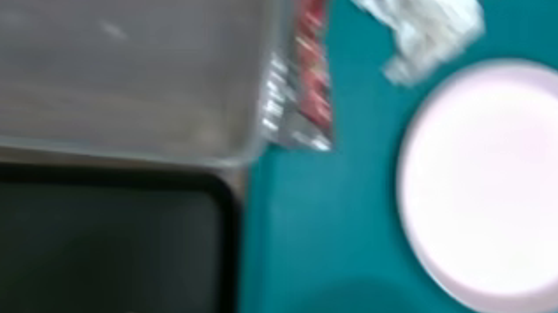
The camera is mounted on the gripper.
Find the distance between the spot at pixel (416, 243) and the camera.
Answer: Approx. 0.395 m
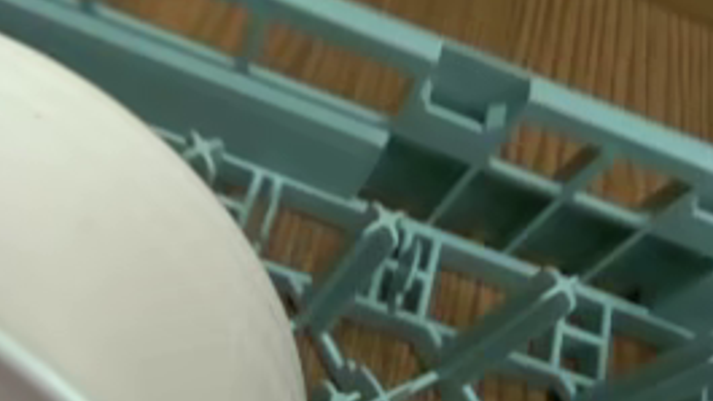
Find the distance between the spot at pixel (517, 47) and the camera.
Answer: Approx. 0.416 m
